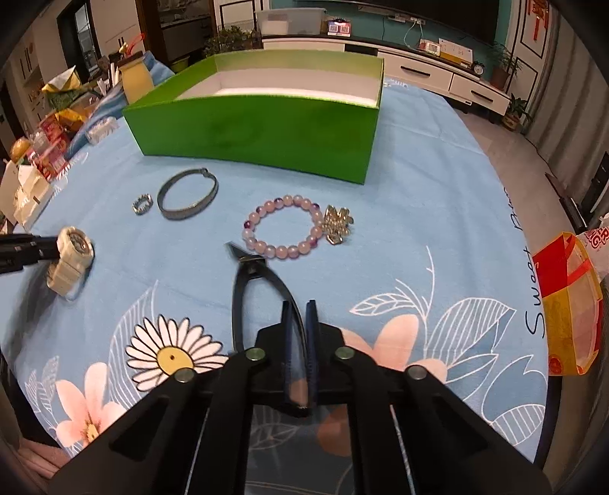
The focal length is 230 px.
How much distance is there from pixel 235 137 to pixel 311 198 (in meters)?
0.088

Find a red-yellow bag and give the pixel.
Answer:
(567, 308)

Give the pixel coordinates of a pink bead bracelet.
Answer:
(283,226)

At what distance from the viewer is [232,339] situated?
0.123 meters

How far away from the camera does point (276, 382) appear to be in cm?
6.8

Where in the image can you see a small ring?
(142, 203)

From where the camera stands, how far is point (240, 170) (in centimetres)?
20.4

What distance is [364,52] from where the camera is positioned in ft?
4.064

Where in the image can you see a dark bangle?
[188,194]

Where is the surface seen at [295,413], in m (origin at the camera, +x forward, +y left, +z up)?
(0.098, 0.003, -0.084)

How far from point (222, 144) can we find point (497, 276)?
268 mm

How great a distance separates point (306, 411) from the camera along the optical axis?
10.1cm

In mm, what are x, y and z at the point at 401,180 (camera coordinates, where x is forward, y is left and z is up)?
(195, -93, 62)

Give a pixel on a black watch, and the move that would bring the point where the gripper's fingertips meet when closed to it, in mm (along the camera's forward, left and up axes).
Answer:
[243,289], offset (13, 36, 11)

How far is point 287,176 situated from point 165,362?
17.3 centimetres

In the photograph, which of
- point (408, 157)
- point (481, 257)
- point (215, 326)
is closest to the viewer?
point (215, 326)

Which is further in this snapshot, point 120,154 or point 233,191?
point 120,154

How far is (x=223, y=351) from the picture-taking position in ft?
0.399

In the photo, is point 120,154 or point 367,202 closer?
point 367,202

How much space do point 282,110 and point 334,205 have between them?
8.3 cm

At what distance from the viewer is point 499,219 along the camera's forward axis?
172mm

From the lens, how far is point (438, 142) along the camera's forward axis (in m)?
0.238

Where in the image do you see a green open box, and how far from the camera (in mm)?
(266, 118), 160 mm
